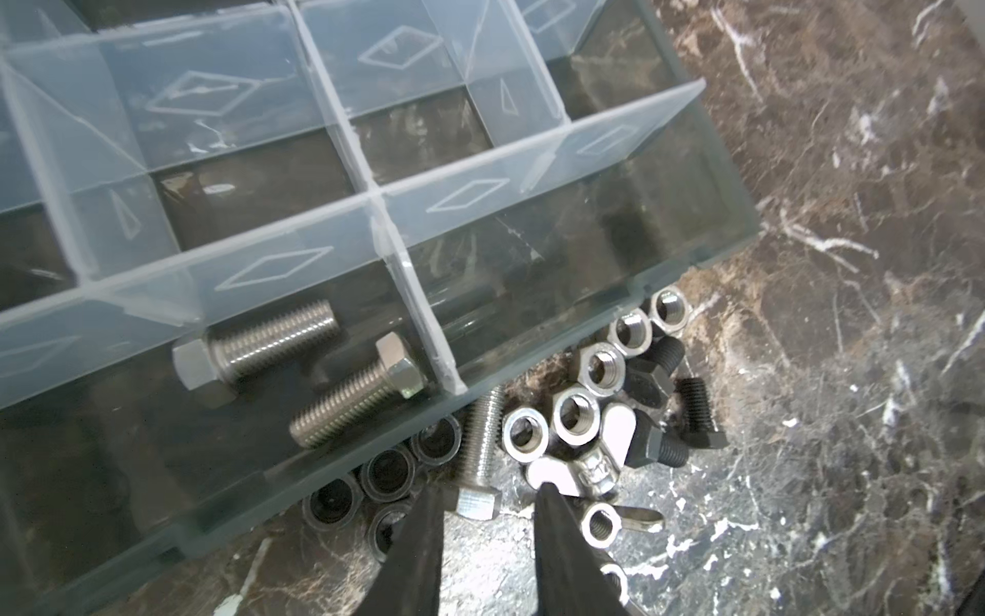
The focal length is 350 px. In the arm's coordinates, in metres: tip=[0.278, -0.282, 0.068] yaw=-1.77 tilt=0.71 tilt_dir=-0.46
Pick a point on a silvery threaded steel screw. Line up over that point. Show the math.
Silvery threaded steel screw: at (484, 418)
Spot straight below the gripper: (460, 470)
Gap right in the picture: about 0.010 m
Gap up in the picture: about 0.018 m
Picture right, in the arm's axes = (cos(yaw), sin(yaw)) = (cos(-1.77), sin(-1.77)) = (-0.198, -0.980)
Picture up, in the arm's axes = (-sin(yaw), cos(yaw)) = (0.980, -0.198)
Move = gap right * picture right + gap up * picture up = 0.010 * (-0.198, -0.980) + 0.018 * (0.980, -0.198) = (0.016, -0.013) m
New position = tip + move = (0.278, -0.282) + (0.016, -0.013) = (0.294, -0.295) m
Length of the move = sqrt(0.016^2 + (-0.013)^2) = 0.021 m
Already lined up (within 0.02 m)? 0.021 >= 0.02, so no
